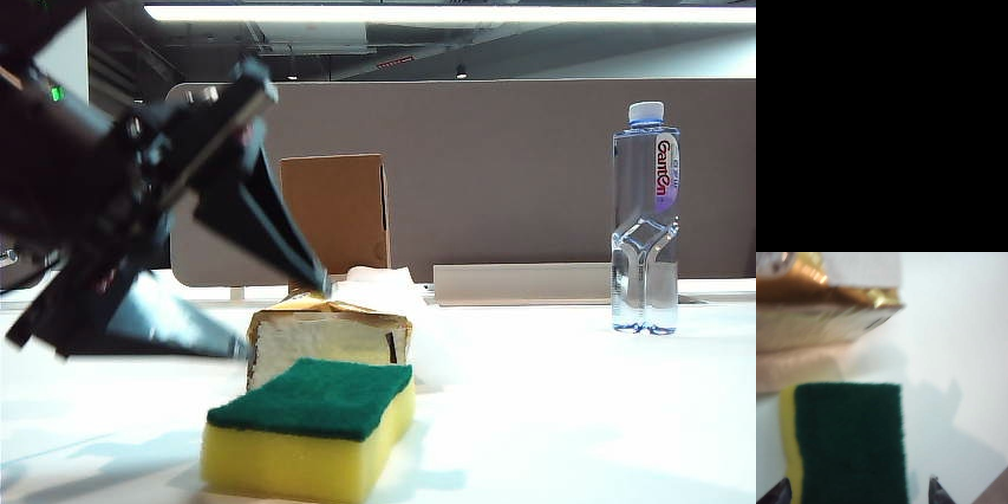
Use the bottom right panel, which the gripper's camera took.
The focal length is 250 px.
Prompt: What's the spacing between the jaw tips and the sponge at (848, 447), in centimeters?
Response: approximately 4.5 cm

